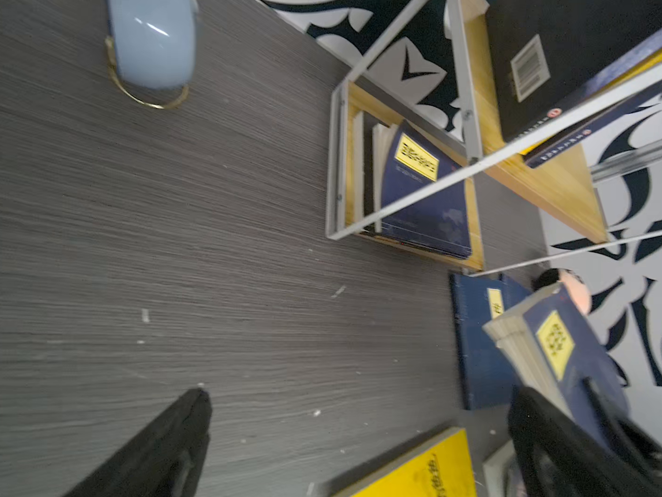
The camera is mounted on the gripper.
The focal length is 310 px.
Along the tool axis, the navy book at x=554, y=344 sits beyond the tool tip by 10.7 cm.
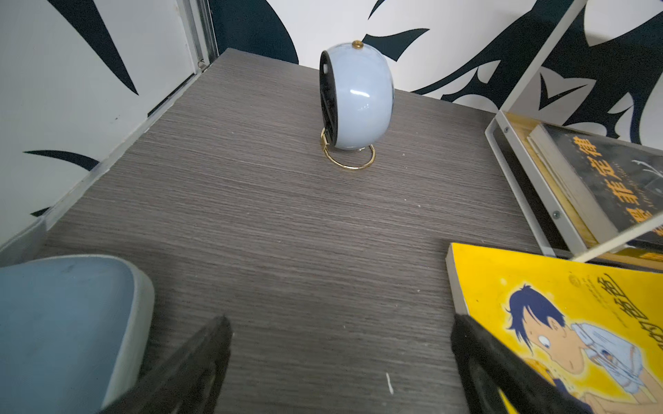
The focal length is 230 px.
Along the tool axis, the yellow book at x=559, y=323 sits beyond the tool tip by 5.3 cm.
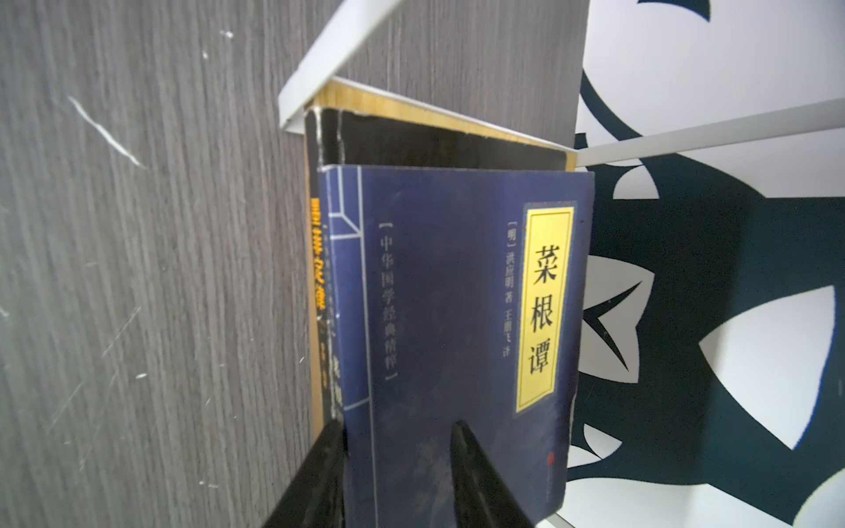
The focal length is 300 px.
Along the tool axis, the navy book at x=457, y=297 sits beyond the tool tip by 3.2 cm.
